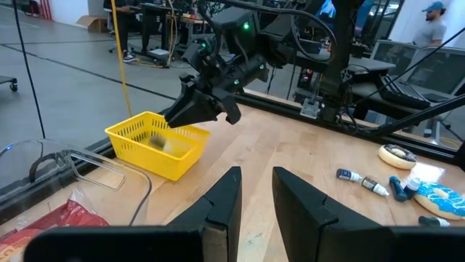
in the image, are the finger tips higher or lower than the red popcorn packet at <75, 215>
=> higher
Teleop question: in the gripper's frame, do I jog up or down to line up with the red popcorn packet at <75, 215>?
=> down
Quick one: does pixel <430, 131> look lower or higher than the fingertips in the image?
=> higher
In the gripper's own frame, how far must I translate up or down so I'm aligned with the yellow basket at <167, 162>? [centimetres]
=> 11.4 centimetres down
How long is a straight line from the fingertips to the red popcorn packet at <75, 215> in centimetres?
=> 25.5 centimetres
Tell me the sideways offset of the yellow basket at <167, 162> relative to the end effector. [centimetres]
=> 11.6 centimetres to the left
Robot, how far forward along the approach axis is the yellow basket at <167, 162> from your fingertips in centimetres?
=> 23.5 centimetres
